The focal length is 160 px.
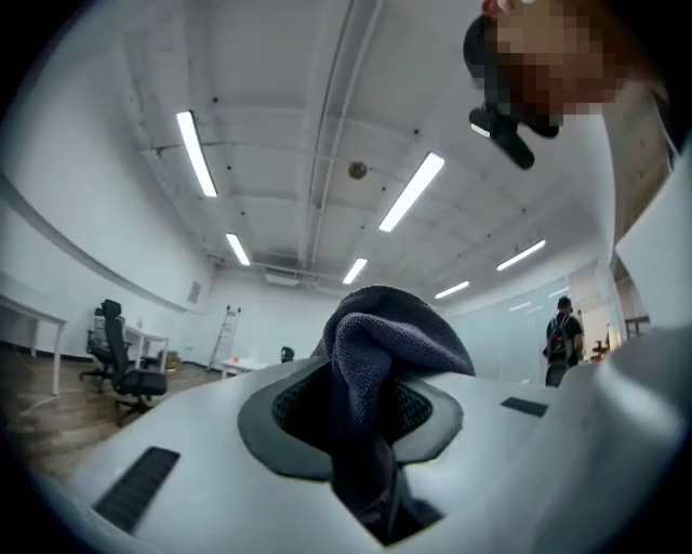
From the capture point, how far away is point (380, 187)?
8.510 ft

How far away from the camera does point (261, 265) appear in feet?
13.435

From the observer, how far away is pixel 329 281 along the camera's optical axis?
16.013 feet

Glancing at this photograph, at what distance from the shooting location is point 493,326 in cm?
366.4

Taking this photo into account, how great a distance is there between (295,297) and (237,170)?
138.27 inches

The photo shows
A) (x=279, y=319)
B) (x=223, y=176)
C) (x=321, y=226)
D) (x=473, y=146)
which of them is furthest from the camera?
(x=279, y=319)

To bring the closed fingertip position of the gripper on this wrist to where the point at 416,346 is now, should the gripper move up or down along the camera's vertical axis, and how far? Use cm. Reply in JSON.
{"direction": "up", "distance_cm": 2.0}

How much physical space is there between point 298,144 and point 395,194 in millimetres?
1775

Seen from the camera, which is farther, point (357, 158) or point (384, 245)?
point (384, 245)

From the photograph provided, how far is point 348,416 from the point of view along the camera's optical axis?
6.8 cm

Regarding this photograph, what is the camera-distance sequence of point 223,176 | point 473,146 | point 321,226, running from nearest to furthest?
point 473,146, point 223,176, point 321,226

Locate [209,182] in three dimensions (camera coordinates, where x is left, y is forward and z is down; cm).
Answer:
(179.6, 158.1, -123.2)

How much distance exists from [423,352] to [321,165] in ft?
8.854

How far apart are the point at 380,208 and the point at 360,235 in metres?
0.905

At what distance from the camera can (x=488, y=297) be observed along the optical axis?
4.085 meters

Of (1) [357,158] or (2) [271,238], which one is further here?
(2) [271,238]

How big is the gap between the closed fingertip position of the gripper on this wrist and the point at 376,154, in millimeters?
2671

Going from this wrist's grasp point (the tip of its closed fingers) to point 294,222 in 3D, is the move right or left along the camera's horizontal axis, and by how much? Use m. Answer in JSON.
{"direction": "left", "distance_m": 1.112}

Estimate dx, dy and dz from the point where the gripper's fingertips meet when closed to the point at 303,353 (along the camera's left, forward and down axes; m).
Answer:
(1.189, 3.988, 2.006)

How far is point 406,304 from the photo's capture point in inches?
3.68

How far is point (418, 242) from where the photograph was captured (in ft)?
12.796

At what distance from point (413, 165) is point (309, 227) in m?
2.313

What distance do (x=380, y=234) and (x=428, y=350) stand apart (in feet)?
12.671

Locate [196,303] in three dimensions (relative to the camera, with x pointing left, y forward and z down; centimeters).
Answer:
(414.7, 353.6, 73.6)

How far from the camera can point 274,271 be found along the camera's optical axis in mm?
4338

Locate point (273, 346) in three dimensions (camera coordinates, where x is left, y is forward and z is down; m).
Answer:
(1.993, 3.993, 1.883)

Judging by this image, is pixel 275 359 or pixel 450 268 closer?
pixel 275 359
